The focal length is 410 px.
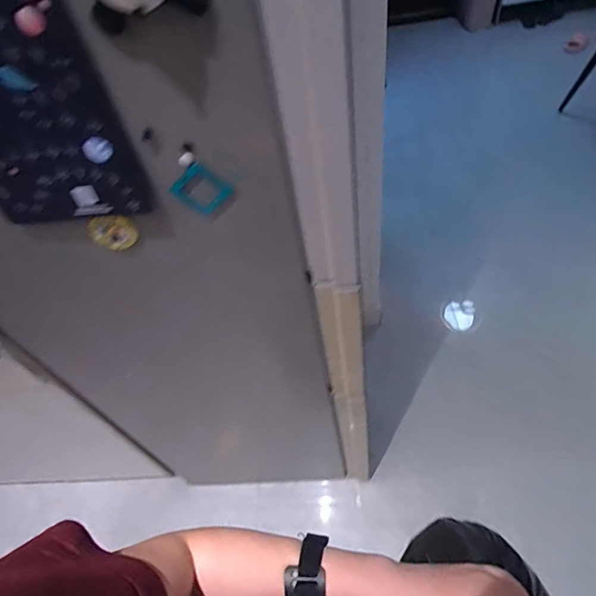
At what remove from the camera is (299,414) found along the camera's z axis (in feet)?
5.014

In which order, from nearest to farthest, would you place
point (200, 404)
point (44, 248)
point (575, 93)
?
point (44, 248), point (200, 404), point (575, 93)

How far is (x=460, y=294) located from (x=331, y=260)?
53.73 inches

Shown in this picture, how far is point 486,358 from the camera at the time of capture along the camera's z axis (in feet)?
5.835

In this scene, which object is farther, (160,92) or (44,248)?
(44,248)

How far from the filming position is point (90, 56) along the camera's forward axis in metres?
0.380

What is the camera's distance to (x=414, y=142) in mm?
2088

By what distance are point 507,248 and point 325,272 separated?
148.0cm

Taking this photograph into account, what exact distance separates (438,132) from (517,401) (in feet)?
4.582

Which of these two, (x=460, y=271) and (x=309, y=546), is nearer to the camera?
(x=309, y=546)

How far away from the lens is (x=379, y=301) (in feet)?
5.616

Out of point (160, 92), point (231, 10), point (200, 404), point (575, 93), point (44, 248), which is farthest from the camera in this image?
point (575, 93)

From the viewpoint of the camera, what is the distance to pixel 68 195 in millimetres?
463

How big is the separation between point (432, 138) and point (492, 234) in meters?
0.666

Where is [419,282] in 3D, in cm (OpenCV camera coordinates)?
(51.7, -6.5, 176.8)

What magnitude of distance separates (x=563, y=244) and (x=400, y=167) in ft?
2.544

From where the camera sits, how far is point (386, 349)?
1613mm

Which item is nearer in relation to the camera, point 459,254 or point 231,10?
point 231,10

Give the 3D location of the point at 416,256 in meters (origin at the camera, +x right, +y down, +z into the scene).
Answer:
(0.506, -0.180, 1.776)

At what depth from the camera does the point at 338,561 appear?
37.7cm

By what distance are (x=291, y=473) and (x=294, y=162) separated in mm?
1327

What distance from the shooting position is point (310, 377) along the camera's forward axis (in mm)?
1486

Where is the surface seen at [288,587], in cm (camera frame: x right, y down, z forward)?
(-0.9, 25.1, 36.0)
